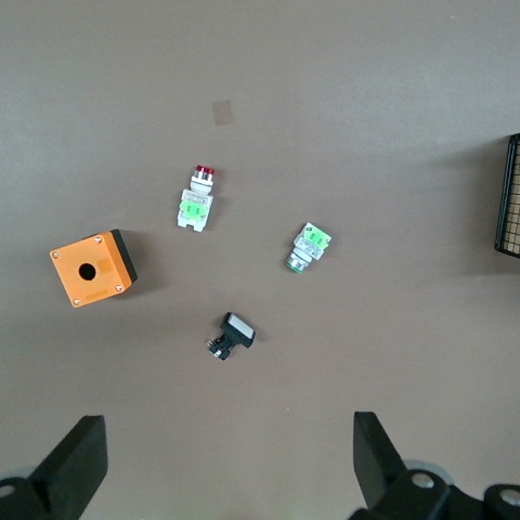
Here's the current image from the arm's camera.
Getting the TCP in line with the orange box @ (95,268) takes nineteen centimetres left and three centimetres up.
